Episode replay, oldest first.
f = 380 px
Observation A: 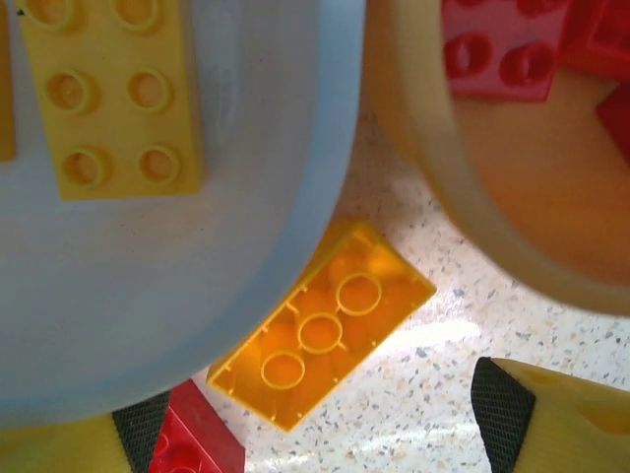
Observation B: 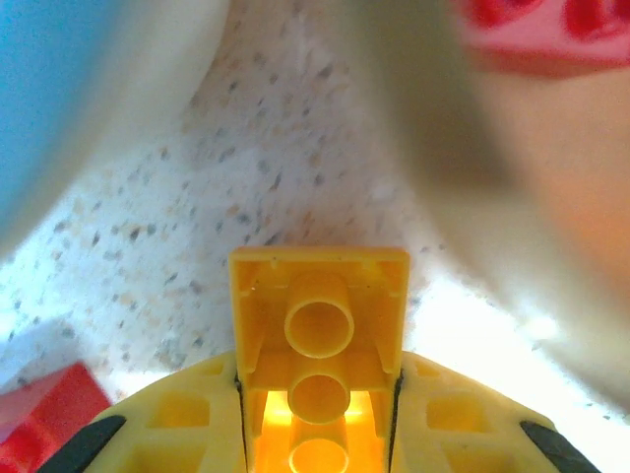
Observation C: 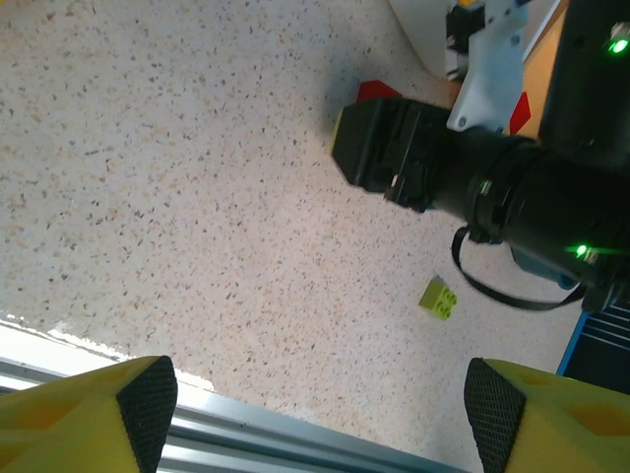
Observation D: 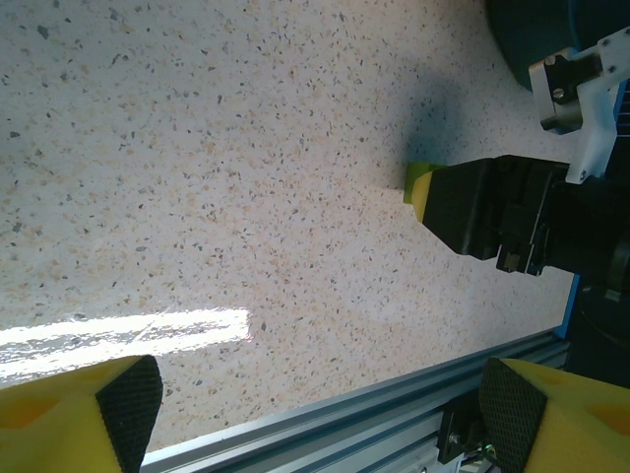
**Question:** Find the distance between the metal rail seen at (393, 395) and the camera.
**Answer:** About 34.6 centimetres.

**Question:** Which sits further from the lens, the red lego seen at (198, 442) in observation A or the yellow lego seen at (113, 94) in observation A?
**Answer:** The red lego.

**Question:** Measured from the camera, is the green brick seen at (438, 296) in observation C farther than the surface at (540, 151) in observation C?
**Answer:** Yes.

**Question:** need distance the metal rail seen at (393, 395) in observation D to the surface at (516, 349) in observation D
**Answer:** About 27.3 centimetres.

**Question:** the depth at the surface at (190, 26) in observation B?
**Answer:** About 7.5 centimetres.

